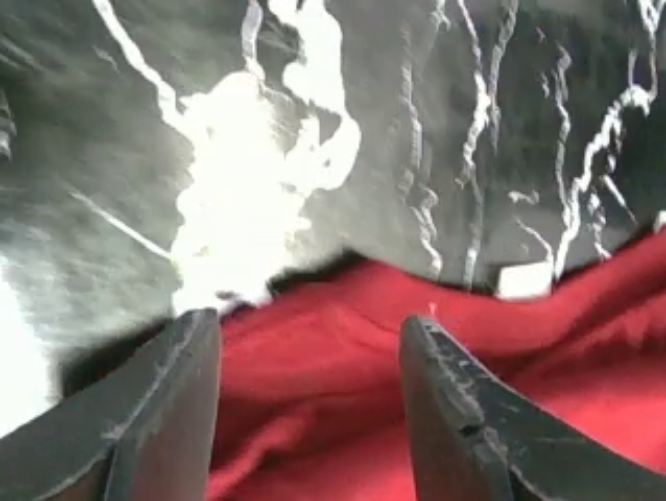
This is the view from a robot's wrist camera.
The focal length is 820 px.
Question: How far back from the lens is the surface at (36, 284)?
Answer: 18.7 centimeters

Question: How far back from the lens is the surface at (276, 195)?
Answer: 22.0 centimeters

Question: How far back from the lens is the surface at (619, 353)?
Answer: 31.5 centimeters

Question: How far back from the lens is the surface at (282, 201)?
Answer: 22.1 centimeters

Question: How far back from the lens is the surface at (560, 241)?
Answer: 30.0 centimeters

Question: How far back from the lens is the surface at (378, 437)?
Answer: 23.8 centimeters

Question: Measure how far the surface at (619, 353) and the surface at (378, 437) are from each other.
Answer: 12.4 centimeters

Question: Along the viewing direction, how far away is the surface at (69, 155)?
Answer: 18.3 centimeters

